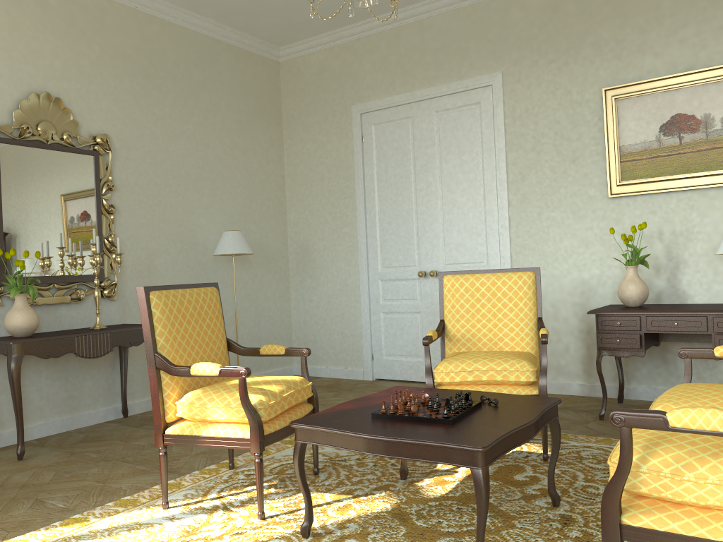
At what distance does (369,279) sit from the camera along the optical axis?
21.0 feet

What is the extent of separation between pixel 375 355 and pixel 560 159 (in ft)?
8.55

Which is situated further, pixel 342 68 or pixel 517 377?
pixel 342 68

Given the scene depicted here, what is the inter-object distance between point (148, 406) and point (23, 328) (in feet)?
4.86

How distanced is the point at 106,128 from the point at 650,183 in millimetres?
4383

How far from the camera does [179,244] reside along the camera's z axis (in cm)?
574

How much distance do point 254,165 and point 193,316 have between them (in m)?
3.57

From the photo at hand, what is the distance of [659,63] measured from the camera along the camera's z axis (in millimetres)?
4811

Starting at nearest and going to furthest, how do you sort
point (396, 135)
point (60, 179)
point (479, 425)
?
point (479, 425) → point (60, 179) → point (396, 135)

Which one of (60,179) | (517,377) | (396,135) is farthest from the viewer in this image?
(396,135)

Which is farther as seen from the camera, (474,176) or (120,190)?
(474,176)

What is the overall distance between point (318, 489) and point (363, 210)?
362cm

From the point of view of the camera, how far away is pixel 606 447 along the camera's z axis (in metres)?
3.71

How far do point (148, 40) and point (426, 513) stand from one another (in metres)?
4.69

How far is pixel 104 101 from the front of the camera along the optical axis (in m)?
5.16

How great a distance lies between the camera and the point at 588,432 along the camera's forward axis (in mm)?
4072

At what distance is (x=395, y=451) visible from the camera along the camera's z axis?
7.61ft

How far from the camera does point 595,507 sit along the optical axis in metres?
2.80

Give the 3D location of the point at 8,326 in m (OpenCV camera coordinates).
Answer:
(-2.35, 0.37, 4.18)

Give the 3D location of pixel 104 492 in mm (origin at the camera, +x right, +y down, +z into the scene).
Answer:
(-1371, 1179, 3334)

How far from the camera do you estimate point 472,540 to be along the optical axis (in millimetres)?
2523

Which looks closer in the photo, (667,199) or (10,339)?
(10,339)

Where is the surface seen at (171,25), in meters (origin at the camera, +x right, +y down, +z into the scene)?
(-1.75, -2.26, 5.76)
